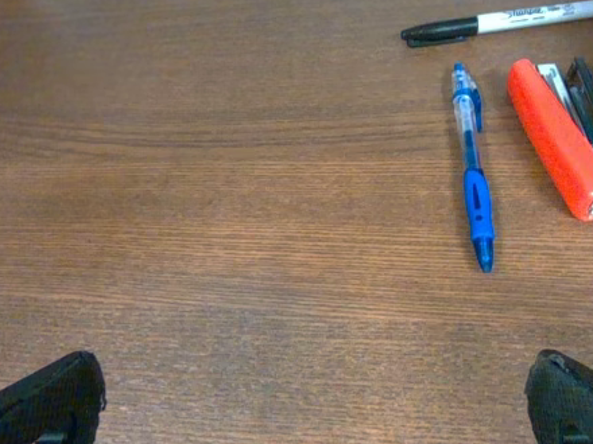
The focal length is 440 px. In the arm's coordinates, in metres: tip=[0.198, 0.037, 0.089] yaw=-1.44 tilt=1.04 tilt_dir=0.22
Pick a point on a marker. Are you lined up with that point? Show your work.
Marker: at (508, 23)
Going straight down, the gripper lands at: (356, 433)
Offset right in the picture ≈ 0.113 m
Offset up in the picture ≈ 0.245 m
Picture right, in the arm's axes = (cos(yaw), sin(yaw)) = (cos(-1.44), sin(-1.44)) = (0.130, -0.991)
Picture up, in the arm's axes = (-sin(yaw), cos(yaw)) = (0.991, 0.130)
Move = offset right * picture right + offset up * picture up = 0.113 * (0.130, -0.991) + 0.245 * (0.991, 0.130) = (0.257, -0.080) m
Goal = tip + move = (0.198, 0.037) + (0.257, -0.080) = (0.455, -0.043) m
Distance to move = sqrt(0.257^2 + (-0.080)^2) = 0.269 m
Lined up (within 0.02 m)? 0.269 >= 0.02, so no
